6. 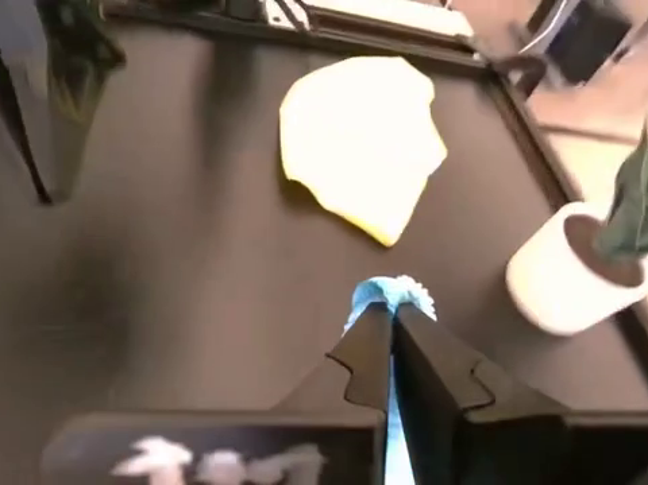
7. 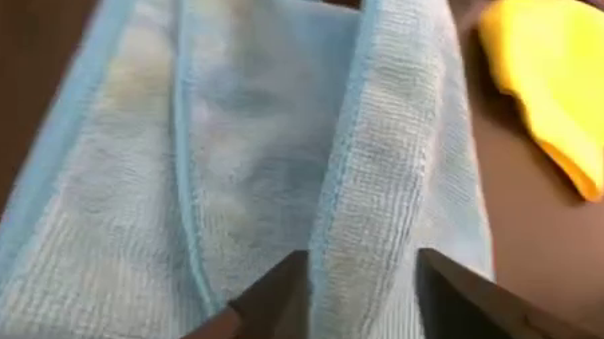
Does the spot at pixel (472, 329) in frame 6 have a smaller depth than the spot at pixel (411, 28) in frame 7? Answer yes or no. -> no
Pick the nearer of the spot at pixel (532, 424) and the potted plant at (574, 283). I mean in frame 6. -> spot at pixel (532, 424)
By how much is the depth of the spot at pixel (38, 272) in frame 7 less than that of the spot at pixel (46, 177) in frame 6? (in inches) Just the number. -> 2.5
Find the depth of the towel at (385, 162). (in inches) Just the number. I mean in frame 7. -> 5.5
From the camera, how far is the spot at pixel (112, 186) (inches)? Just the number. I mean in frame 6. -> 13.9
